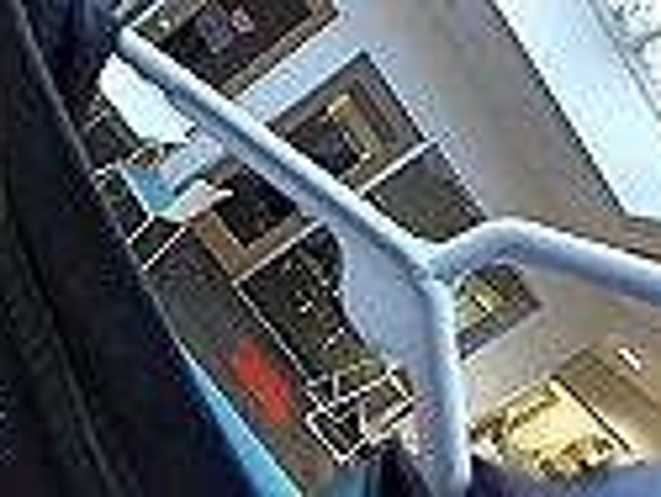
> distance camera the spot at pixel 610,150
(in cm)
Roughly 291 cm.
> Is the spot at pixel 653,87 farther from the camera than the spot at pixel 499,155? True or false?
False.
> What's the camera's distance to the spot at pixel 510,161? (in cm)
Roughly 359 cm.
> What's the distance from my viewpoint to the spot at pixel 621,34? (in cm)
Roughly 282 cm.
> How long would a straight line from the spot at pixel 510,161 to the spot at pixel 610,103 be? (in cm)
Roughly 81 cm.
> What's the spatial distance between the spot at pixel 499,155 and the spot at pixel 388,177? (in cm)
Roughly 84 cm.
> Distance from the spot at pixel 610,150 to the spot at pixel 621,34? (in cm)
Roughly 67 cm.
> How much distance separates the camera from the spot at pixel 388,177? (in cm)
Roughly 370 cm.
